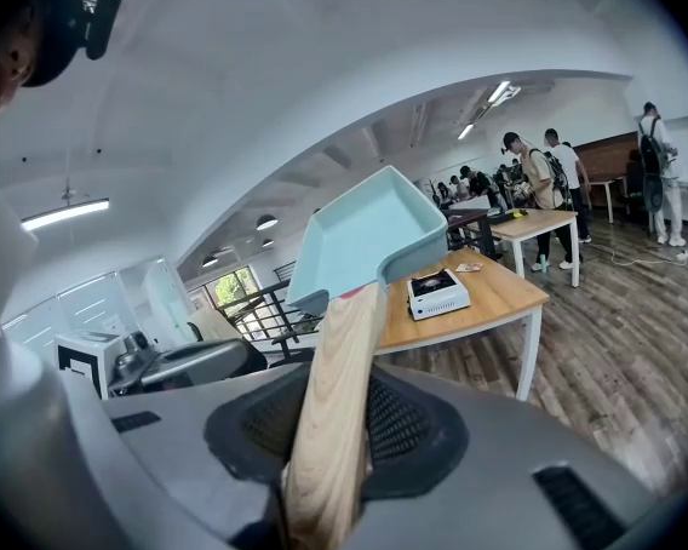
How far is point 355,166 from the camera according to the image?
5.900m

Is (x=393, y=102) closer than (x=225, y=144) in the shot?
Yes

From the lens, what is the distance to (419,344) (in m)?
0.693

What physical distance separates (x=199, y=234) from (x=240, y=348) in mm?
3013

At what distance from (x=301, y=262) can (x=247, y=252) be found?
22.375ft

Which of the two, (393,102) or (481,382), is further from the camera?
(393,102)

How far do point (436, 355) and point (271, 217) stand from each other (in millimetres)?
3733

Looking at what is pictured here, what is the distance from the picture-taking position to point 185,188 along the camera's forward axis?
81.68 inches

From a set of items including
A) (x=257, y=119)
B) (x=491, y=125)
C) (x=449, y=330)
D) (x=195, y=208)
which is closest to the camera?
(x=449, y=330)

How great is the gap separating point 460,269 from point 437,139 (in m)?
6.608

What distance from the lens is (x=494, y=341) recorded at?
1.212m

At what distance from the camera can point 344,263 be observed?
0.641 feet

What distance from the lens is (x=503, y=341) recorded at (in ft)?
3.820

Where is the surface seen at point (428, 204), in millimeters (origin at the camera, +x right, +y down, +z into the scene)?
(67, -56, 131)

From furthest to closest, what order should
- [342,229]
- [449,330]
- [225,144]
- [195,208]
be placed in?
[195,208]
[225,144]
[449,330]
[342,229]

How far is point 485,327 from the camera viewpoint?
23.81 inches

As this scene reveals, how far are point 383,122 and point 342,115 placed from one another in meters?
3.500

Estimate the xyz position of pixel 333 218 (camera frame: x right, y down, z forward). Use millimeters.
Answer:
(-15, -81, 256)

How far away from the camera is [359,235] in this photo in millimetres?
215

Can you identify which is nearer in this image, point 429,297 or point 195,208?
point 429,297

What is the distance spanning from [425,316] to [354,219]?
675 mm

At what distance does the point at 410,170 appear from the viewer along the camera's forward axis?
574.2cm

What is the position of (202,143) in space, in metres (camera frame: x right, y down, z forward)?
(-1.881, -1.736, 1.741)
